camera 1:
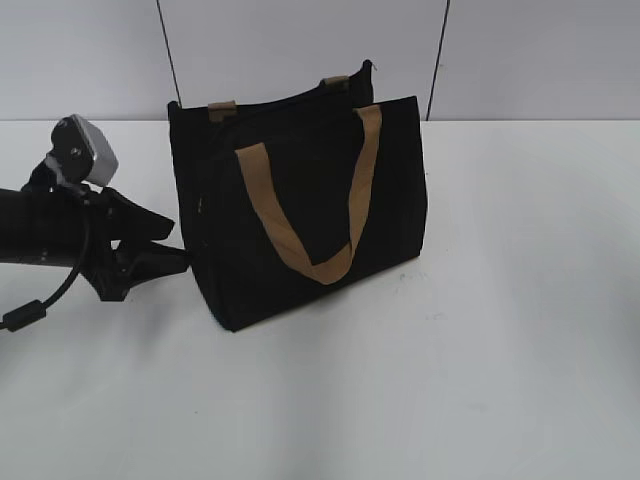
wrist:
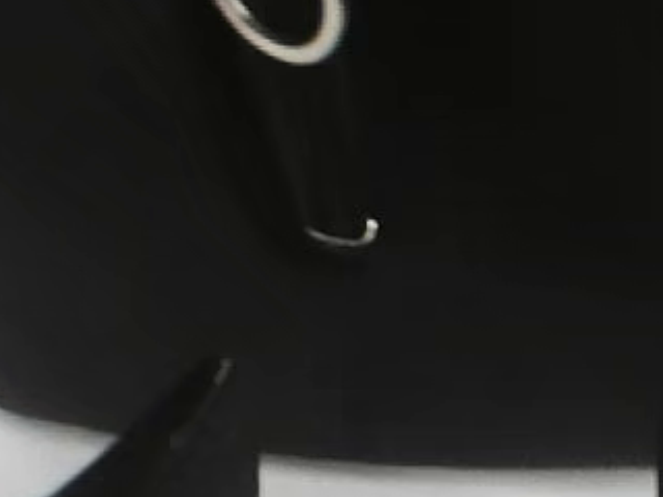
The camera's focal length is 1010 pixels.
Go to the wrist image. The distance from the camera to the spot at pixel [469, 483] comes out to 18 centimeters.
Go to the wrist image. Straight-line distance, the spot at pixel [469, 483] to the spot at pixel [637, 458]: 3 centimeters.
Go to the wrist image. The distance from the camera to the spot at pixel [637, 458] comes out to 18 centimeters.
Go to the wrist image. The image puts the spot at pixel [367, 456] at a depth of 19 centimeters.
